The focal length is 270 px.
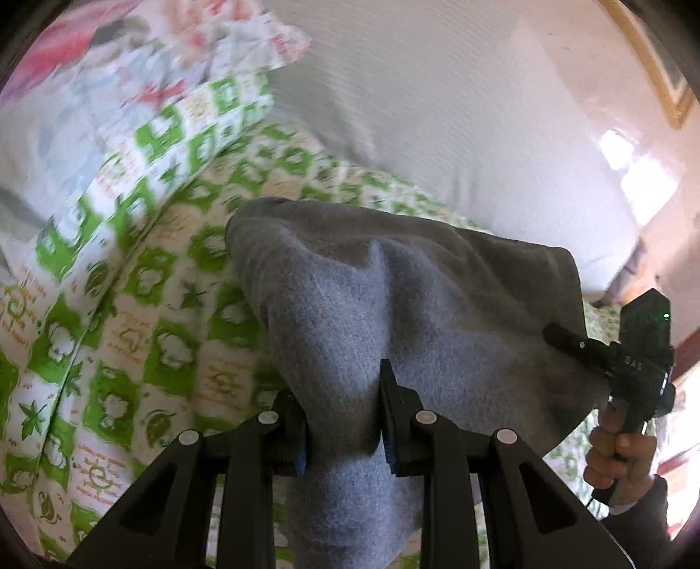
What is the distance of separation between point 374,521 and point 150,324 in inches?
6.40

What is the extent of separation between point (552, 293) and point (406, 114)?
12.51 inches

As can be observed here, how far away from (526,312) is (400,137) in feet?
1.042

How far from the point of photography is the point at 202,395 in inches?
5.47

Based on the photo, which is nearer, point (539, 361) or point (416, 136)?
point (539, 361)

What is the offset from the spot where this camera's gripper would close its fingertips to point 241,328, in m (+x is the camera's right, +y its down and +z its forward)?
(-0.071, -0.012, 0.042)

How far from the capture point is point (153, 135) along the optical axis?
119mm

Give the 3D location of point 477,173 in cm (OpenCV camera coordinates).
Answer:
(22.9, -21.2, 40.0)

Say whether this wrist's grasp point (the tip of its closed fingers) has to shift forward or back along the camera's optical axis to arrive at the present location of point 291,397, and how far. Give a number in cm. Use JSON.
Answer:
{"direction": "back", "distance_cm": 3.9}

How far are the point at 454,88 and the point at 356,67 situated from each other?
0.146 meters

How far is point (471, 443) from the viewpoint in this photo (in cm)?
6.9

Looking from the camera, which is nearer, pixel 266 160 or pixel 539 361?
pixel 539 361

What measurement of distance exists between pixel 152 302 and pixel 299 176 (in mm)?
191

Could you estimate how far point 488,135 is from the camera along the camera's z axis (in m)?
0.342

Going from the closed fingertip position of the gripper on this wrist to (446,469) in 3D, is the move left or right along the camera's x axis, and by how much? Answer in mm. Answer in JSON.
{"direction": "right", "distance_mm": 26}

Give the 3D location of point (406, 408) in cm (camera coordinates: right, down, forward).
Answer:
(2.0, 3.8, 8.5)

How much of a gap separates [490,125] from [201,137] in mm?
412

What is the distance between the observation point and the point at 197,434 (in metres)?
0.065

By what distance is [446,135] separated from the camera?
35.2cm

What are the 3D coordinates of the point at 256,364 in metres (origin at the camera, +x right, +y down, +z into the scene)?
(-0.059, 0.045, 0.165)

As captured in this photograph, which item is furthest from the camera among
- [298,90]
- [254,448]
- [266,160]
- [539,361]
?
[298,90]

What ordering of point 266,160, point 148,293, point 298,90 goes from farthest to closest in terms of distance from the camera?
point 298,90 → point 266,160 → point 148,293

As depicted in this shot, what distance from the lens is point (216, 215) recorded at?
0.202 m

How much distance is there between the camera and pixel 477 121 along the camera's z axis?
0.326 m

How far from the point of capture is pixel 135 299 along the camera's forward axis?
138 mm

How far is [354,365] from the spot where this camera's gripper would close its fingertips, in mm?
36

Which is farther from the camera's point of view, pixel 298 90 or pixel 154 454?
pixel 298 90
